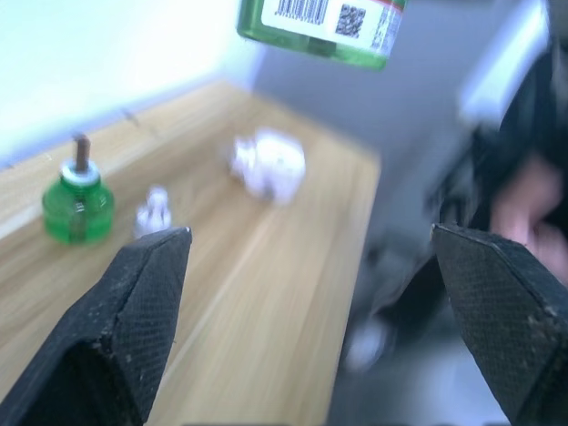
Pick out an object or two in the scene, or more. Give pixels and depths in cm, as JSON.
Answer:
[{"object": "small white rounded plastic heater", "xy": [268, 165], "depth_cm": 36.7}]

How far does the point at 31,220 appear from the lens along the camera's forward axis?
24.7cm

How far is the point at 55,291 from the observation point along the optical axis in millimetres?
218

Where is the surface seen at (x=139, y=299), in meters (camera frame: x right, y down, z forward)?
(-0.027, 0.016, 0.068)

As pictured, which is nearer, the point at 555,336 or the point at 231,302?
the point at 555,336

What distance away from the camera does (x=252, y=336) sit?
25.2 cm

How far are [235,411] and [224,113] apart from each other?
0.39 metres

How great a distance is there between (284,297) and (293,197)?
0.14 meters

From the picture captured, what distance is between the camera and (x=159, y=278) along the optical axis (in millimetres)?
77

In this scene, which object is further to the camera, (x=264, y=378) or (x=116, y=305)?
(x=264, y=378)

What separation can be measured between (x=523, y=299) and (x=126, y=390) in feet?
0.24

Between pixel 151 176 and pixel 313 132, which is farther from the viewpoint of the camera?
pixel 313 132

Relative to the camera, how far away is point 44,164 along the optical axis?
11.50 inches

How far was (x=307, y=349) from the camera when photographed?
0.26m

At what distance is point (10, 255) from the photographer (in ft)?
0.73

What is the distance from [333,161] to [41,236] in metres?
0.38

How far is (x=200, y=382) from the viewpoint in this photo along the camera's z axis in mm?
214

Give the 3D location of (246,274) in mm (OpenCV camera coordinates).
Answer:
(-31, 50, 293)
